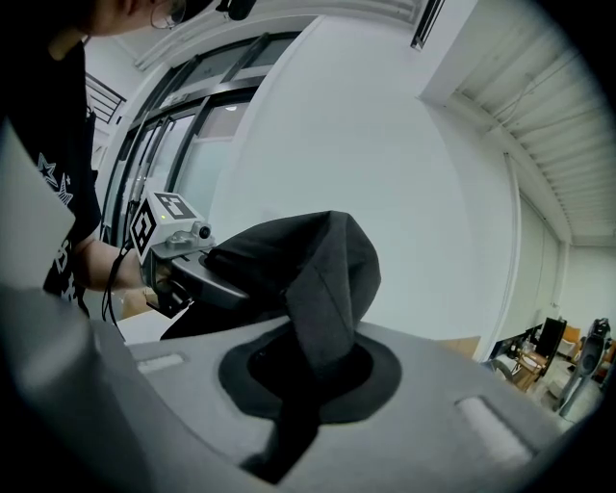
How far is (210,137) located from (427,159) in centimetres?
192.2

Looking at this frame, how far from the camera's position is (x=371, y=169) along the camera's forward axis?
68.9cm

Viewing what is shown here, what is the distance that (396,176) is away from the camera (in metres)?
0.679

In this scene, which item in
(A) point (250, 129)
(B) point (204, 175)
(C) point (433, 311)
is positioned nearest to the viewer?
(C) point (433, 311)

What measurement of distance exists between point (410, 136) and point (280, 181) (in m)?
0.847

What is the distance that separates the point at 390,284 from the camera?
680 mm

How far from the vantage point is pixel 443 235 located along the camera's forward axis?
25.97 inches

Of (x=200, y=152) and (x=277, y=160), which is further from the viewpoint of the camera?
(x=200, y=152)

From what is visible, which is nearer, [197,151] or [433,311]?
[433,311]

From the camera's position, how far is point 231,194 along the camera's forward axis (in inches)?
29.35

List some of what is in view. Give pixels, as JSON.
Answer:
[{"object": "fabric", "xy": [331, 274]}]

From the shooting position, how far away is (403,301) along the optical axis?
2.211ft

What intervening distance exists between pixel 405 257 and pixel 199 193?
170.1 cm

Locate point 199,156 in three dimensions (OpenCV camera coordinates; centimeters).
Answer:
(-112.7, -89.5, 115.3)

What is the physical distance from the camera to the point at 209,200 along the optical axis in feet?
3.721

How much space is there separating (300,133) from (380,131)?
47.2cm

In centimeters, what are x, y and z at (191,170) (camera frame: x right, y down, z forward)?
(-121.7, -74.6, 115.9)

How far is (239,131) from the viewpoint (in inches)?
28.89
